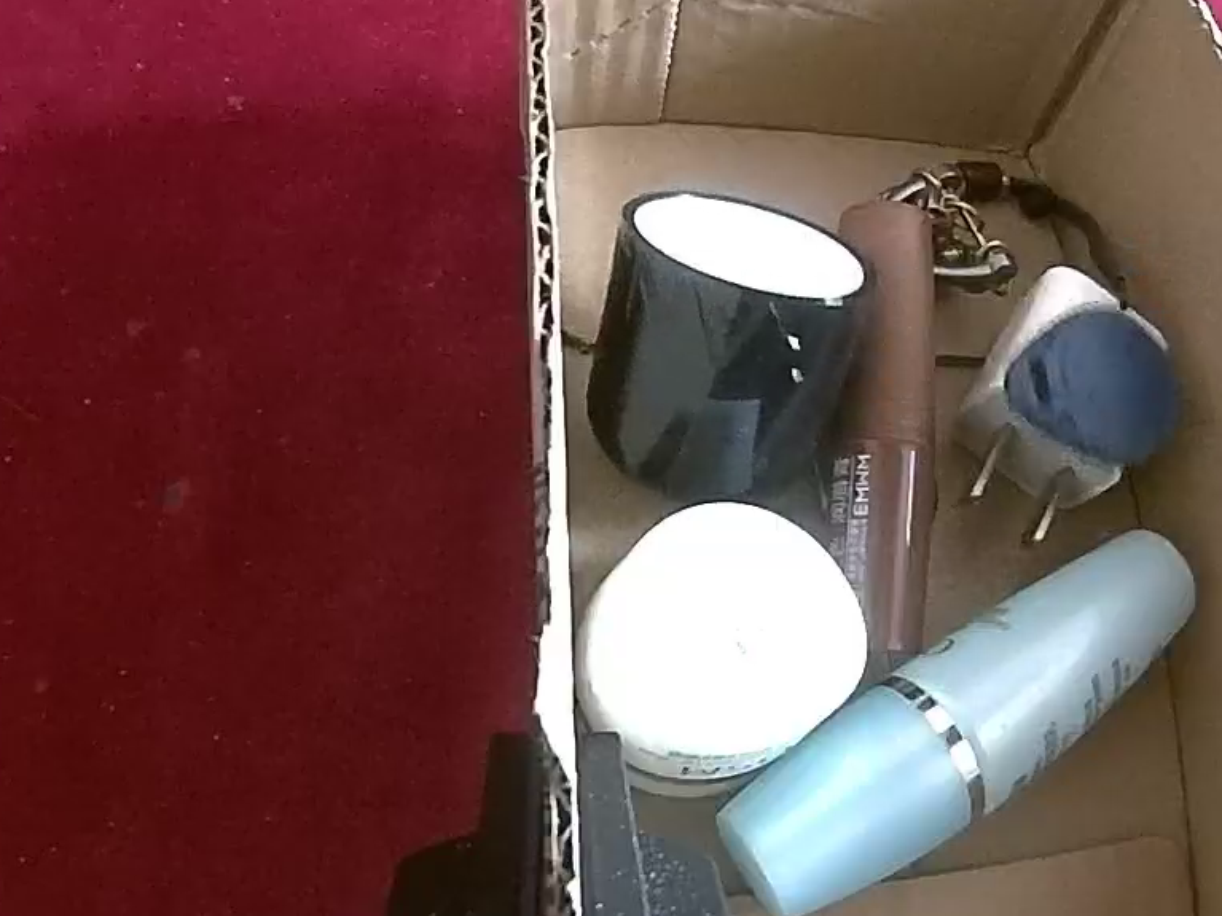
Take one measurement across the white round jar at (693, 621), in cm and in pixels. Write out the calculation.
Real span ≈ 3.2 cm
Edge pixels: (631, 548), (797, 743)
Span in the image = √((797 − 631)² + (743 − 548)²) = 256 px
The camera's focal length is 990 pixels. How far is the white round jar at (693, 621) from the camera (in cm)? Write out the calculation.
Distance = focal length × real span / span in the image = 990 × 3.2 / 256 = 12.4 cm
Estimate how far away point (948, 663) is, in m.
0.13
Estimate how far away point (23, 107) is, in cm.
19.6
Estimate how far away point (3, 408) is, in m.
0.17
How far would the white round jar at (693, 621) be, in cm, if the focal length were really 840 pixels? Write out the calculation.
Distance = focal length × real span / span in the image = 840 × 3.2 / 256 = 10.5 cm
